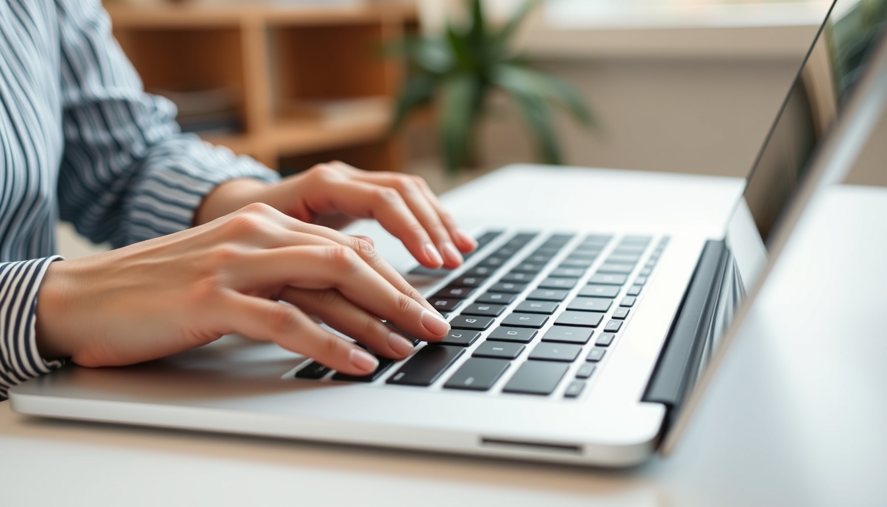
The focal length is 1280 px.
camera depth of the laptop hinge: 61.2 centimeters
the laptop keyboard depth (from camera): 64.5 centimeters
